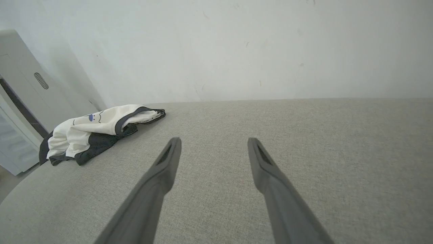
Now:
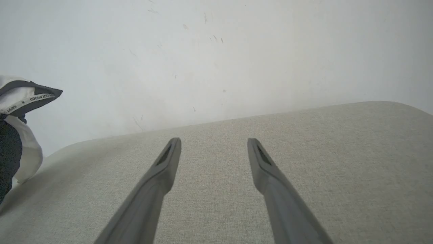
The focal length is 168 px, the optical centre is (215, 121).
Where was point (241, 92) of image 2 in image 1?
[322, 68]
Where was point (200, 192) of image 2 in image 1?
[294, 175]
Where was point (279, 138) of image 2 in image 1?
[391, 128]
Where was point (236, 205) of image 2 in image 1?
[348, 198]
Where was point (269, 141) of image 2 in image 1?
[377, 129]
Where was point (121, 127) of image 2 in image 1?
[181, 95]
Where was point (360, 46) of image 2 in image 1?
out of view
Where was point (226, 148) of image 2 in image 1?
[317, 130]
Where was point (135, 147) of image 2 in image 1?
[204, 115]
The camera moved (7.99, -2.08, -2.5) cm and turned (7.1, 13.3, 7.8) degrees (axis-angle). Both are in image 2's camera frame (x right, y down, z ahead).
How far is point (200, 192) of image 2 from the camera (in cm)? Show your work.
Match in image 1: (294, 175)
Lens distortion: small
With the camera's turn undone = (294, 175) rotated by (-7.1, -13.3, -7.8) degrees = (260, 185)
Disparity in x = 260 - 200 = 60 px
Pixels from centre = 260 - 215 = 45 px
Depth = (focal length * move right - pixels from centre * move ahead) / disparity = (168 * 7.99 - 45 * (-2.5)) / 60 = (1342.32 - (-112.5)) / 60 = 1454.82 / 60 = 24.2 cm
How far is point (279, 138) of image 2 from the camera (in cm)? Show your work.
Match in image 1: (391, 128)
Lens distortion: too large to triangulate
Depth ~ 31.3 cm
